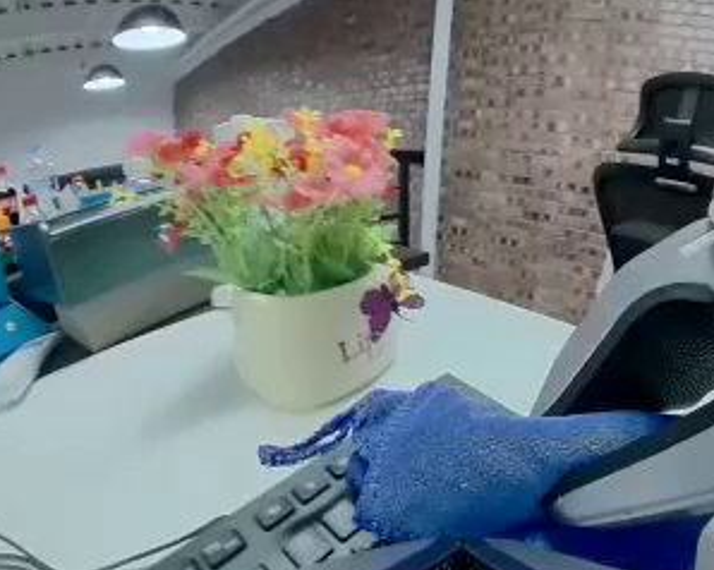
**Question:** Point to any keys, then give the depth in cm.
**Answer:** (195, 568), 10.8 cm

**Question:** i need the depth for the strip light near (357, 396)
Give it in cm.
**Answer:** Not in the image

